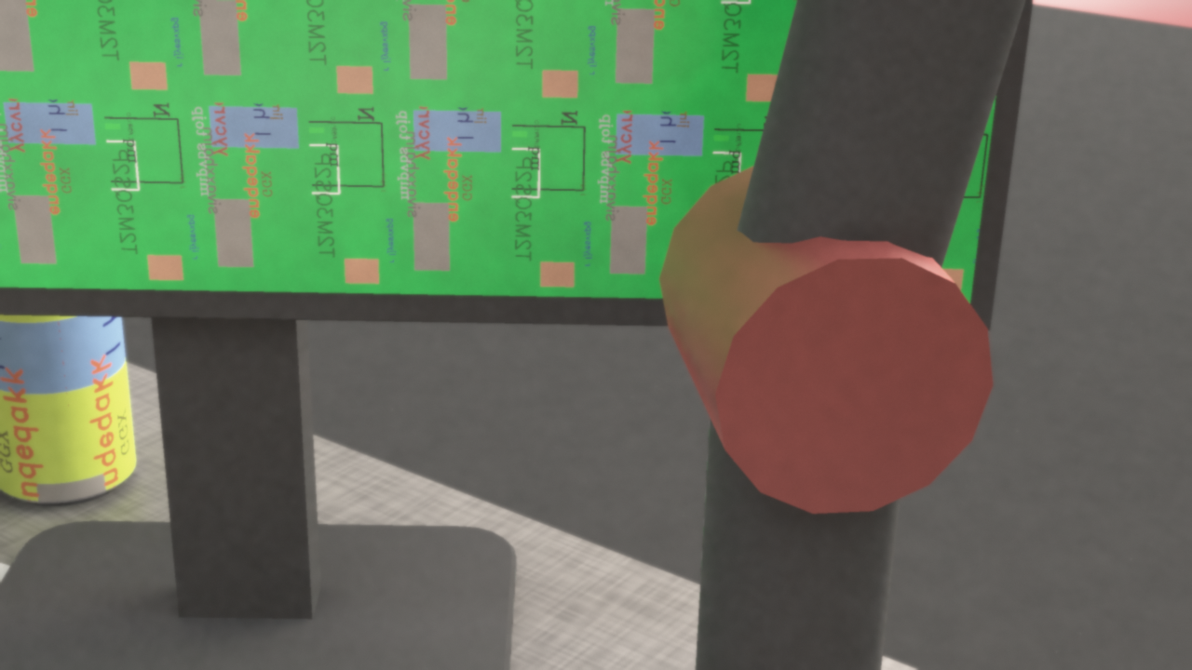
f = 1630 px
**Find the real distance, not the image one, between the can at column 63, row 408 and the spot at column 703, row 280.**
approx. 39.7 centimeters

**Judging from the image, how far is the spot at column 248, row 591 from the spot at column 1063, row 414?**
approx. 183.7 centimeters

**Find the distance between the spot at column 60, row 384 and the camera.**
approx. 74.8 centimeters

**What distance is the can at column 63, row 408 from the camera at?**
approx. 75.3 centimeters

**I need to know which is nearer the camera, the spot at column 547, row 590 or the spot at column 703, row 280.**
the spot at column 703, row 280

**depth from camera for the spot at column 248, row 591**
approx. 66.9 centimeters

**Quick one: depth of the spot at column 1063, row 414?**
approx. 231.9 centimeters

